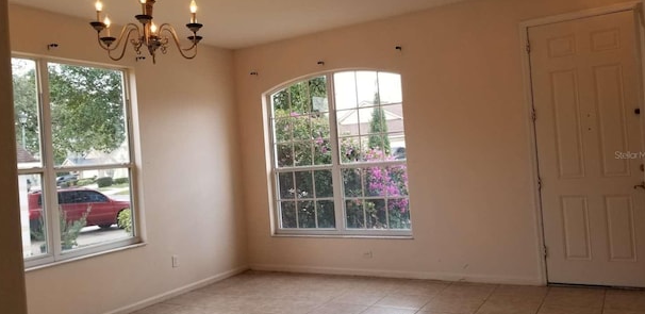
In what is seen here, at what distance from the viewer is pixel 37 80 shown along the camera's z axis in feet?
13.7

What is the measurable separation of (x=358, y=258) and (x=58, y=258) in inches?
114

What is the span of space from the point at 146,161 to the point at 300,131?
1.81m

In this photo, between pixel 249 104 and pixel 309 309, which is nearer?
pixel 309 309

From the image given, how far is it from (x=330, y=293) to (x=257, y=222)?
165 centimetres

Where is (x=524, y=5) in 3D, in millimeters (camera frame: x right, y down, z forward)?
(1809, -1356, 4522)

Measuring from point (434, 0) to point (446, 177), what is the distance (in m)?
1.68

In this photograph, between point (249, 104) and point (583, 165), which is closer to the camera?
point (583, 165)

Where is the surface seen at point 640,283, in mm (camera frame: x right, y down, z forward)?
(2598, 1036, 4144)

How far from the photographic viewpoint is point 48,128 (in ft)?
13.7

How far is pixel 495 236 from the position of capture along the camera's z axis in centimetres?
473

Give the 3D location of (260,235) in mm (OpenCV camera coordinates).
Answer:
(-757, 957, 6093)

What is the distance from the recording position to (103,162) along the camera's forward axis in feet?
15.4

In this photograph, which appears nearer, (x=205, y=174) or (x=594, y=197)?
(x=594, y=197)

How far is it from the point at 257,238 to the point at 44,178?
2624 millimetres

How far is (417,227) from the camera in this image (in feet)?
16.8

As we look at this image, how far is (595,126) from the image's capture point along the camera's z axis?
427 cm

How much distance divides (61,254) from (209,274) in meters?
1.73

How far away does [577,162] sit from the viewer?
171 inches

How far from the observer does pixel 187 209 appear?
539 centimetres

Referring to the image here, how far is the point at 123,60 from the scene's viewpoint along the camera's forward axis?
4.80 metres
